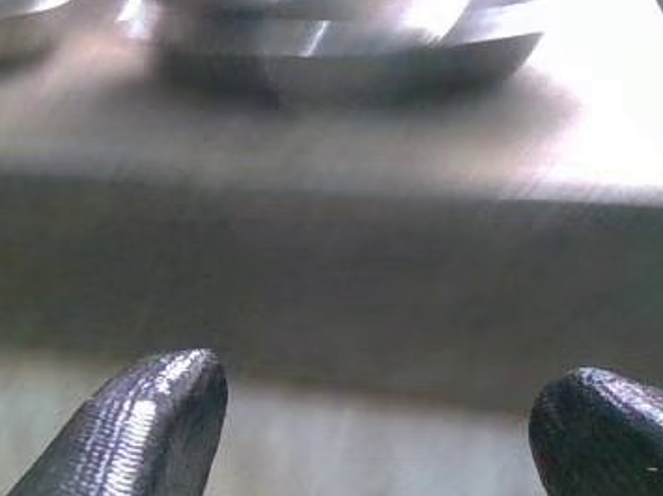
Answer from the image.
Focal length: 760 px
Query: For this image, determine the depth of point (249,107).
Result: 28.7 centimetres.
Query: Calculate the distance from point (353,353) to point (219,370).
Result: 14.4 centimetres.
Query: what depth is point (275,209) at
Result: 22.3 centimetres.
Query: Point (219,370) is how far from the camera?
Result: 9.8 centimetres.
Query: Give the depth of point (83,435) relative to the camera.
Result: 7.1 centimetres.
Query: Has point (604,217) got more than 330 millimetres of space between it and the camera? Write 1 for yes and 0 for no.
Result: 0
